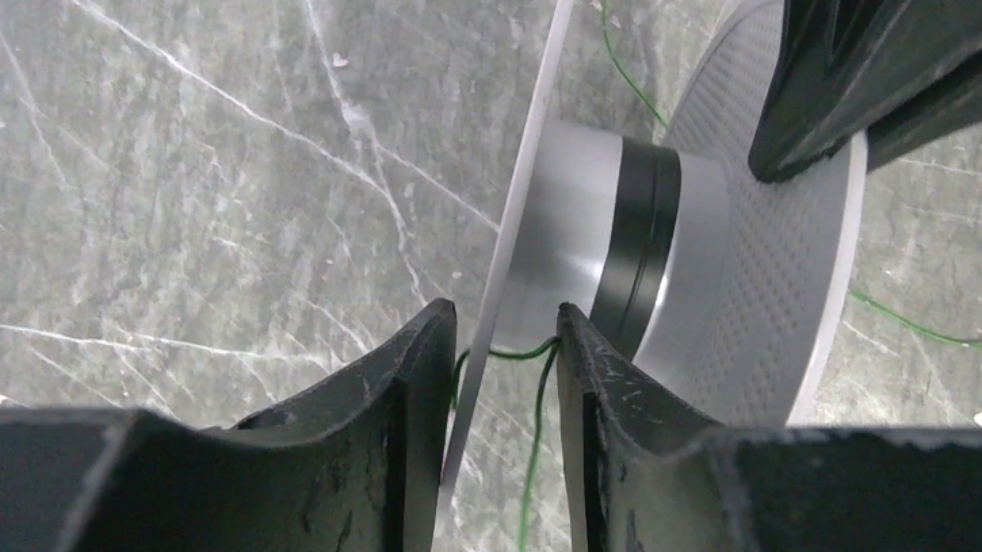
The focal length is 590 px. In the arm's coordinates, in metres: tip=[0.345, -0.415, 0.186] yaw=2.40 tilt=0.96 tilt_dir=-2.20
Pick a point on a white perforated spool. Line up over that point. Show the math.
White perforated spool: pixel (744, 374)
Going straight down, the gripper lands at: (519, 308)
Error right in the image ≈ 0.058 m
Error up in the image ≈ -0.013 m
Image right, in the arm's axes = (cos(yaw), sin(yaw)) = (cos(2.40), sin(2.40)) = (-0.737, 0.675)
Image up, in the arm's axes = (-sin(yaw), cos(yaw)) = (-0.675, -0.737)
Move = error right · image right + error up · image up = 0.058 · (-0.737, 0.675) + (-0.013) · (-0.675, -0.737) = (-0.034, 0.049) m
New position = tip + move = (0.345, -0.415) + (-0.034, 0.049) = (0.311, -0.366) m
Length of the move = √((-0.034)² + 0.049²) = 0.060 m
Lined up to begin with (within 0.02 m)? 0.060 ≥ 0.02, so no
